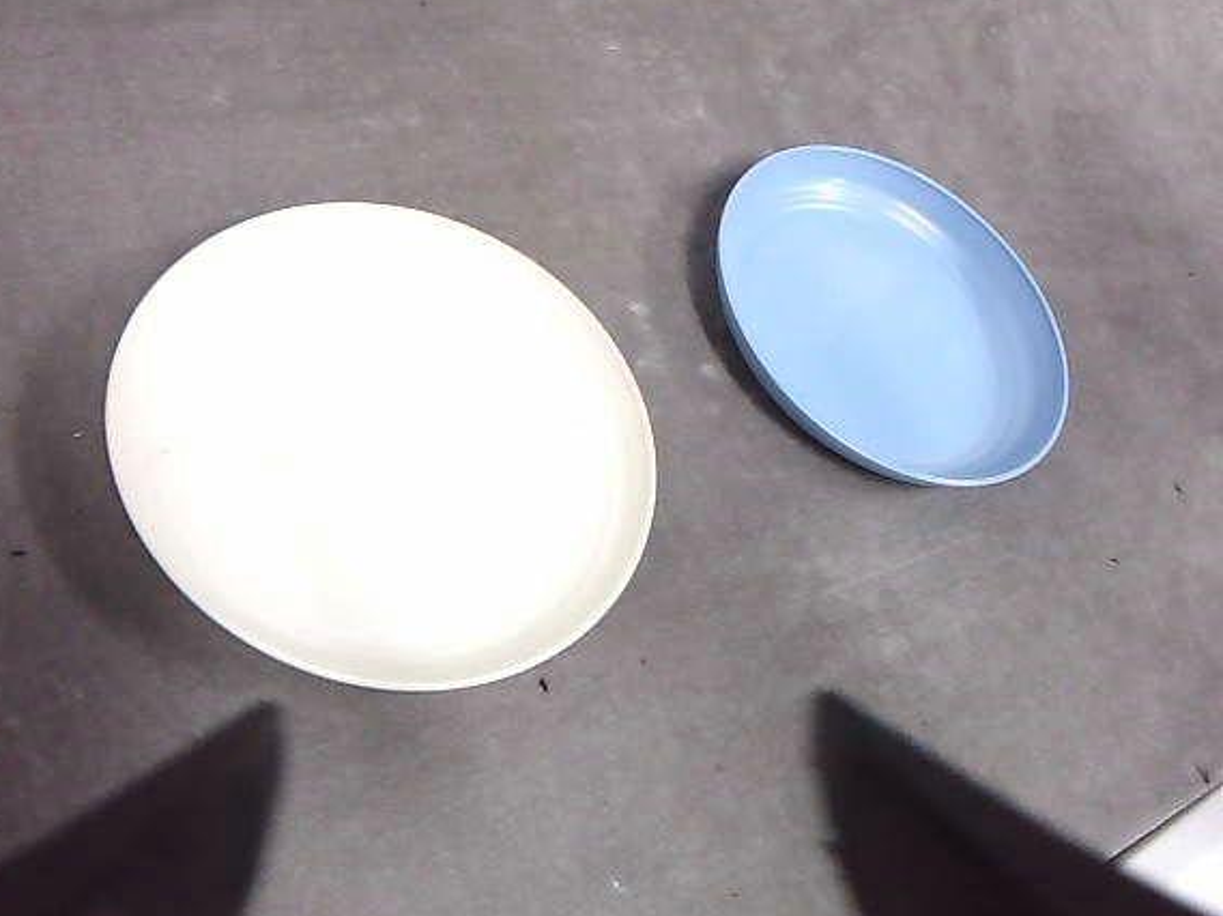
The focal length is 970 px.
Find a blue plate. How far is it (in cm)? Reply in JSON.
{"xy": [890, 315], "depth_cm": 50.9}
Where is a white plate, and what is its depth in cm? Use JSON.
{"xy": [383, 448], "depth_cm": 38.1}
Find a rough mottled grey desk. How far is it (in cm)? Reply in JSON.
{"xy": [495, 82], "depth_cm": 49.1}
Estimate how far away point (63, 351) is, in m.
0.355
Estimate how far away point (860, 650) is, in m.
0.416
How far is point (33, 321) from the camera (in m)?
0.356
